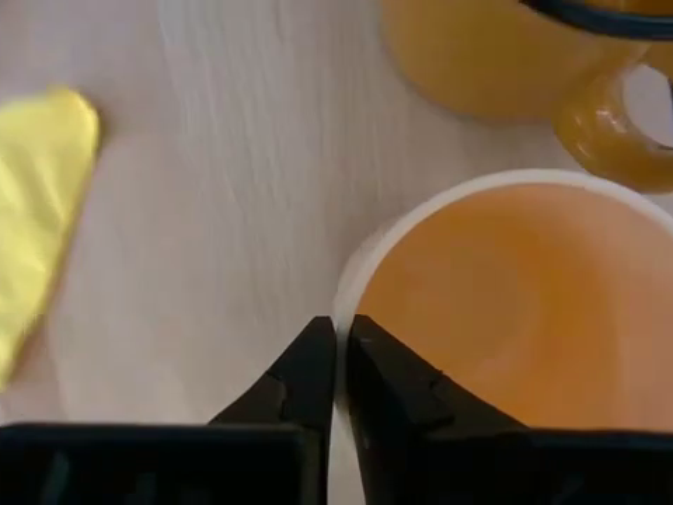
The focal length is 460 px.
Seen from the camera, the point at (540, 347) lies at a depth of 156 millimeters.
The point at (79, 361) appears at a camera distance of 335 millimeters.
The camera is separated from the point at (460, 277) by 159 millimeters.
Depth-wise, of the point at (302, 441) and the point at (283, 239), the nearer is the point at (302, 441).
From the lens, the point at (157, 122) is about 334 millimeters away.
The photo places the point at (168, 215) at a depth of 335 millimeters.
